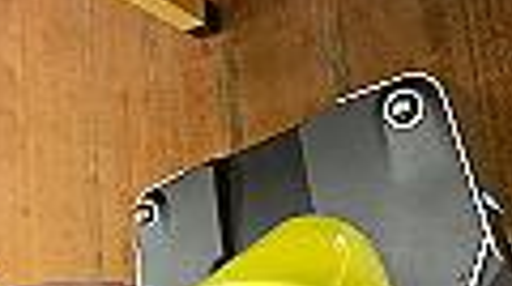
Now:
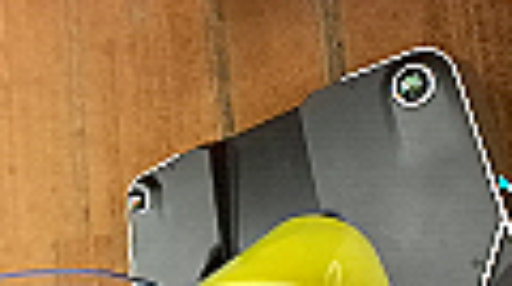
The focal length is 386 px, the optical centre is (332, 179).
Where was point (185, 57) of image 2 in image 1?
[198, 112]
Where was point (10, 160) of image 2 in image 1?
[24, 200]
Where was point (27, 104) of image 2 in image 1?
[42, 147]
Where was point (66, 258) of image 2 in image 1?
out of view
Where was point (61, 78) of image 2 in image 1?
[76, 125]
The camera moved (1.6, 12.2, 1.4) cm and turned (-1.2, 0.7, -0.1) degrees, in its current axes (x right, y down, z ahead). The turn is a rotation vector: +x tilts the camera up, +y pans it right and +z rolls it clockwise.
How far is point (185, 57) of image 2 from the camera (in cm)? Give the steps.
Match in image 1: (198, 112)
Lens distortion: small
With the camera's turn undone = (198, 112) rotated by (1.2, -0.7, 0.1) degrees = (192, 103)
Parallax in y = 103 - 57 = 46 px
Pixels from centre = 103 - 179 = -76 px
Depth = (focal length · move down - pixels from centre · move ahead) / parallax = (386 · 12.2 - (-76) · 1.4) / 46 = (4709.2 - (-106.4)) / 46 = 4815.6 / 46 = 104.7 cm
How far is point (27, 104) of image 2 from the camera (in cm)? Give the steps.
Match in image 1: (42, 147)
Lens distortion: small
With the camera's turn undone = (42, 147) rotated by (1.2, -0.7, 0.1) degrees = (34, 138)
Parallax in y = 138 - 104 = 34 px
Pixels from centre = 138 - 179 = -41 px
Depth = (focal length · move down - pixels from centre · move ahead) / parallax = (386 · 12.2 - (-41) · 1.4) / 34 = (4709.2 - (-57.4)) / 34 = 4766.6 / 34 = 140.2 cm
